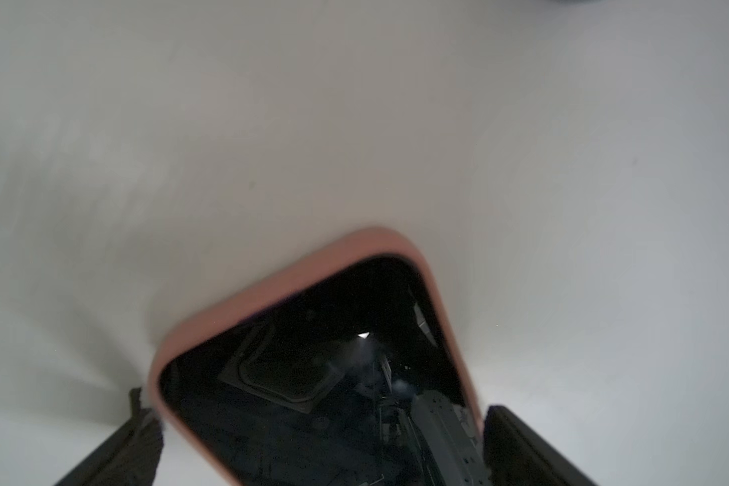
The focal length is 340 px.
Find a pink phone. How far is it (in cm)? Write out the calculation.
Location: (310, 381)
Opposite edges: (228, 480), (461, 358)
Span in the image = √((461 − 228)² + (480 − 358)²) = 263 px
Real span ≈ 7.4 cm
Distance = focal length × real span ÷ span in the image = 340 × 7.4 ÷ 263 = 9.6 cm
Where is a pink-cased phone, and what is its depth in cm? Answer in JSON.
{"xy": [373, 242], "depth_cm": 8.2}
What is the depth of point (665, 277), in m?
0.10
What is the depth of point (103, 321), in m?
0.08
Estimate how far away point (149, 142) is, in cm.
6.9
